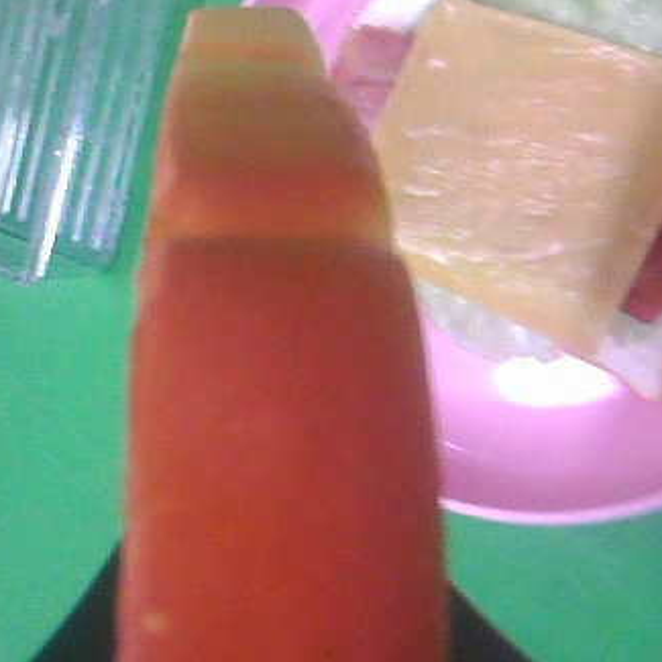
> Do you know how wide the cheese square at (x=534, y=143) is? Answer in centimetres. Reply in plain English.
The breadth of the cheese square at (x=534, y=143) is about 8.4 centimetres.
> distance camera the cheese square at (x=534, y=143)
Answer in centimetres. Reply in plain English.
The cheese square at (x=534, y=143) appears at a camera distance of 28.0 centimetres.
